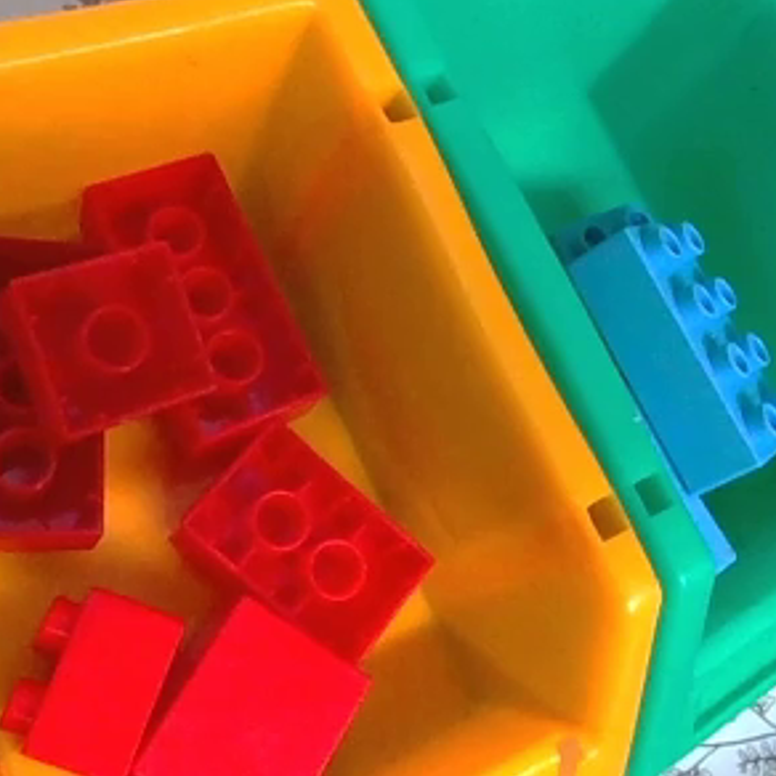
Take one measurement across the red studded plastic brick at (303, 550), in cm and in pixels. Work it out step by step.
True size ~ 4.7 cm
Edge pixels: (221, 477), (386, 624)
Size in pixels = sqrt((386 - 221)**2 + (624 - 477)**2) = 221 px
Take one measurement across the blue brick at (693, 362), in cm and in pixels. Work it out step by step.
True size ~ 6.3 cm
Edge pixels: (618, 232), (754, 467)
Size in pixels = sqrt((754 - 618)**2 + (467 - 232)**2) = 272 px
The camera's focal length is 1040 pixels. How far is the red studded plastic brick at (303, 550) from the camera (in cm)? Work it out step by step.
Depth = focal length * true size / size in pixels = 1040 * 4.7 / 221 = 22.1 cm
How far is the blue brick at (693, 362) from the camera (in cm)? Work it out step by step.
Depth = focal length * true size / size in pixels = 1040 * 6.3 / 272 = 24.1 cm
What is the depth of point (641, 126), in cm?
30.8
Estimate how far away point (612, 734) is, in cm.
20.5
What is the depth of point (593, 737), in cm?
20.4
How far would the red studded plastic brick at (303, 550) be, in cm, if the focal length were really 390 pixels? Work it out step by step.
Depth = focal length * true size / size in pixels = 390 * 4.7 / 221 = 8.3 cm
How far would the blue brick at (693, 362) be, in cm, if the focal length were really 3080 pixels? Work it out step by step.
Depth = focal length * true size / size in pixels = 3080 * 6.3 / 272 = 71.3 cm
